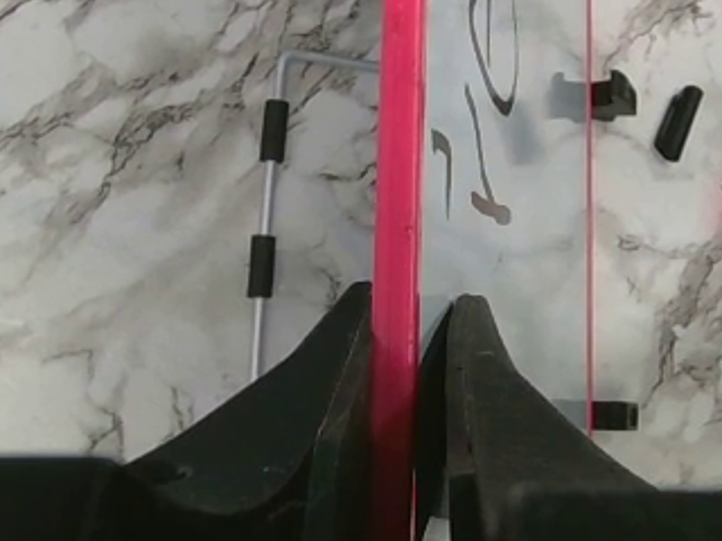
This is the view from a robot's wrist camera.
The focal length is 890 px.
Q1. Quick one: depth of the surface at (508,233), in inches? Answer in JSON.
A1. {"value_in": 7.7}

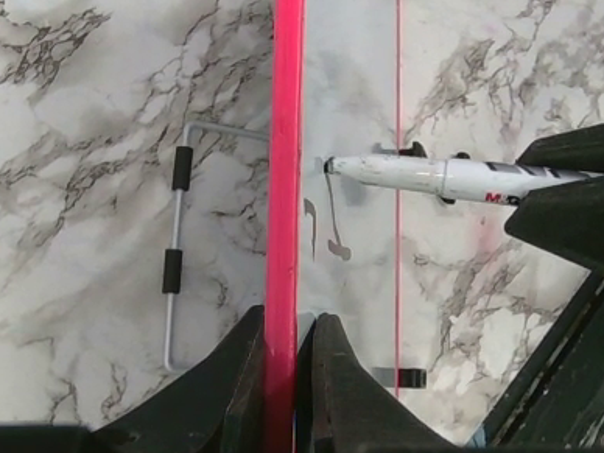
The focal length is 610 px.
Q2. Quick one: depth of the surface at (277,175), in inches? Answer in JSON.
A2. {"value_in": 4.8}

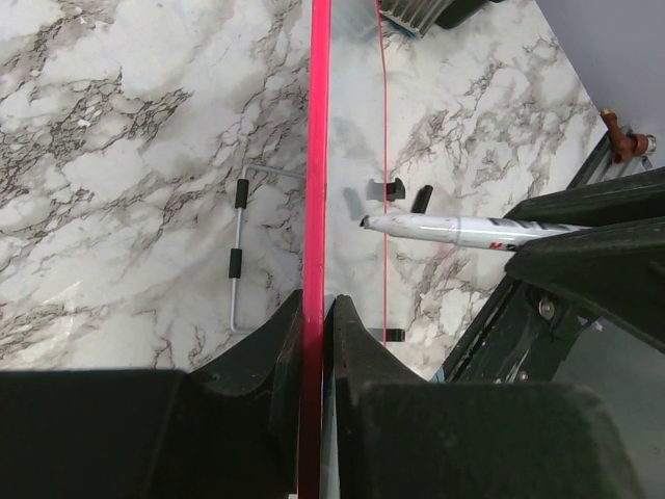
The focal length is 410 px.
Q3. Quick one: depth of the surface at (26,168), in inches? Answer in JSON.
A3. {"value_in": 11.7}

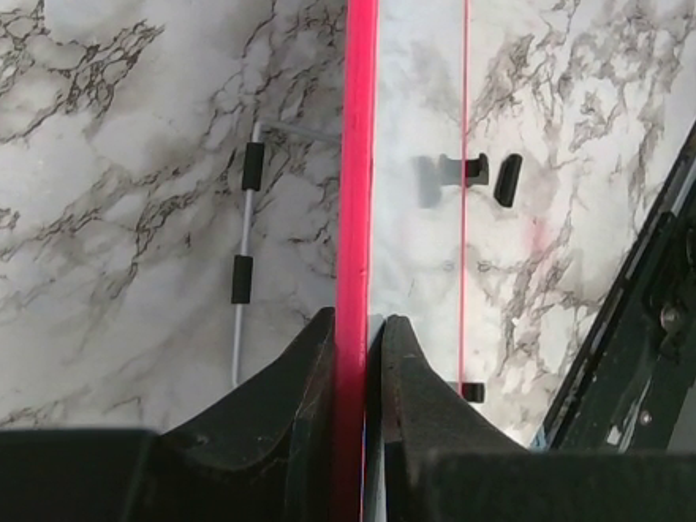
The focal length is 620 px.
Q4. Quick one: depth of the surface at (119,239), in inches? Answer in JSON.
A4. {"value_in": 12.3}

